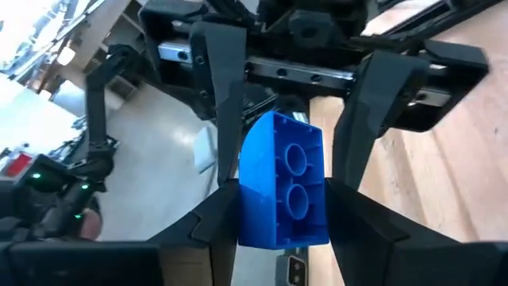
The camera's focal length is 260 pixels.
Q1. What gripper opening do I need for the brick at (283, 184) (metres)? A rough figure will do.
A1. around 0.03 m

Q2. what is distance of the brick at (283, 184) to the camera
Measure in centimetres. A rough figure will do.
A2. around 10 cm

